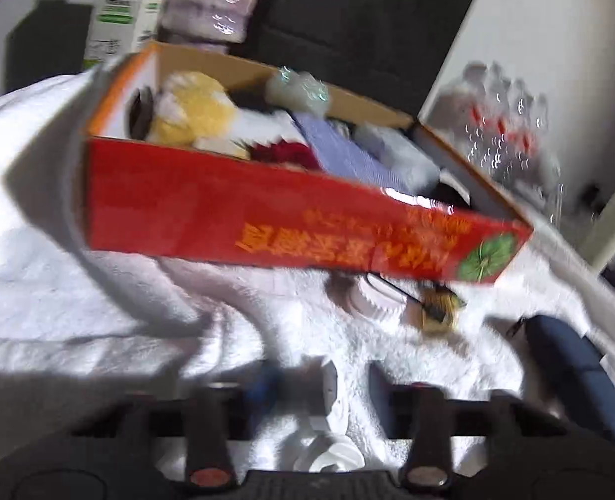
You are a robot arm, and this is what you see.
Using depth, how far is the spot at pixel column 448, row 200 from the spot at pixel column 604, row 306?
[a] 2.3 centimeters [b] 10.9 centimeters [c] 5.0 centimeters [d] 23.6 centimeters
[d]
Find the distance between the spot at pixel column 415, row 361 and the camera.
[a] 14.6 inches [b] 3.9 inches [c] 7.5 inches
[c]
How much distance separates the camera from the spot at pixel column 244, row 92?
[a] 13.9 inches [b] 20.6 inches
[a]
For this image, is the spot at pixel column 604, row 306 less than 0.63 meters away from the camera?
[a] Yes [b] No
[a]
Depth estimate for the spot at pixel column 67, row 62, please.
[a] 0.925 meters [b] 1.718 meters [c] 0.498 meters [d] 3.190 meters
[c]
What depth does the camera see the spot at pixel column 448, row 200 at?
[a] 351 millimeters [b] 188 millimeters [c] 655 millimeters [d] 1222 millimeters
[a]
